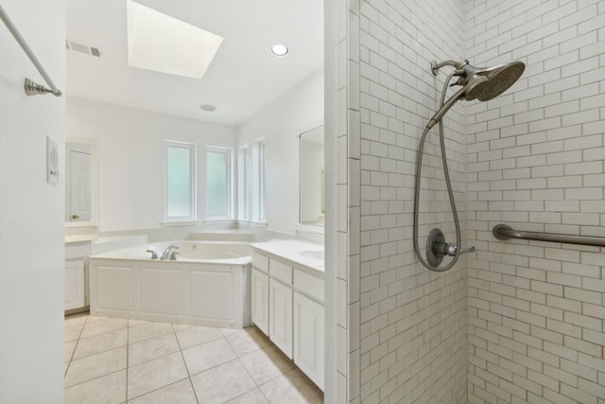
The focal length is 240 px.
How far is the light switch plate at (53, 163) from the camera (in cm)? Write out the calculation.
Edge pixels: (52, 140), (52, 184)
Actual size ≈ 19.0 cm
Size in pixels = 184 - 140 = 44 px
Depth = focal length * actual size / size in pixels = 240 * 19.0 / 44 = 103.6 cm
